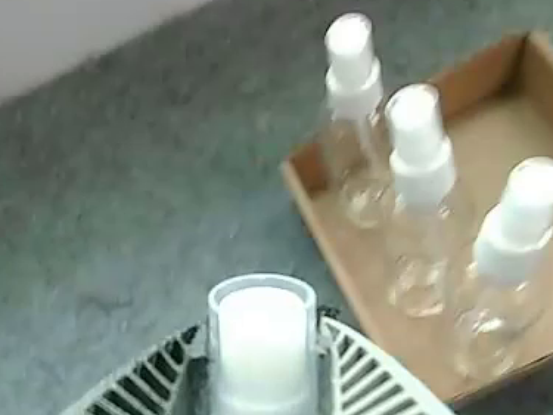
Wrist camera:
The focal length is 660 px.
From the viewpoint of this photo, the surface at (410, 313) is 0.36 metres away.
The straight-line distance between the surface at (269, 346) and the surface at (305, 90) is 0.33 metres.
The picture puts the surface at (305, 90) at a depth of 0.44 metres.
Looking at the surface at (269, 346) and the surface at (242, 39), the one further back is the surface at (242, 39).
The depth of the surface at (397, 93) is 0.42 metres.
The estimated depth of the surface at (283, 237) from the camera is 0.40 metres.
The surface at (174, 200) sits 0.42 metres from the camera.
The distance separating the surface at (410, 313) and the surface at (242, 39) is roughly 0.23 metres.
